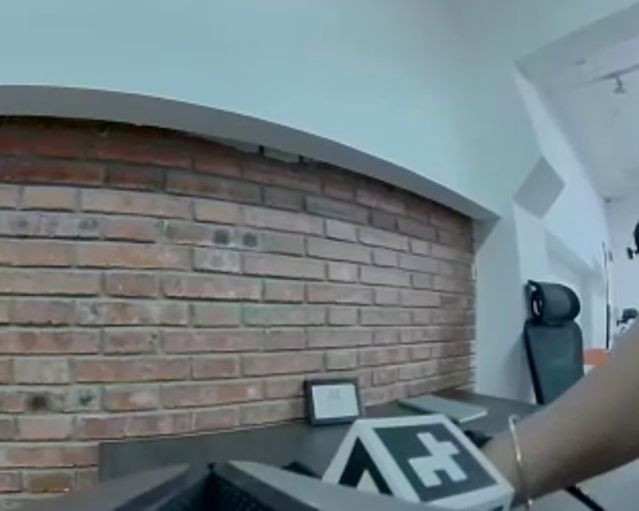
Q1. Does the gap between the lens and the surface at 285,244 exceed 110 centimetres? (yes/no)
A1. no

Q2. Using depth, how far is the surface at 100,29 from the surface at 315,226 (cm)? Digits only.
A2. 65.4

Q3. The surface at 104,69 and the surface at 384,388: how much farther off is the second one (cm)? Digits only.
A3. 47.4

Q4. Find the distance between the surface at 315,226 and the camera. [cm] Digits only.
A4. 81.9

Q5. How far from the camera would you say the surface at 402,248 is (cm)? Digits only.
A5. 103.1

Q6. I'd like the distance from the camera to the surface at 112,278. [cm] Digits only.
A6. 48.6

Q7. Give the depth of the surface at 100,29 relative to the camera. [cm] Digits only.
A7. 42.9

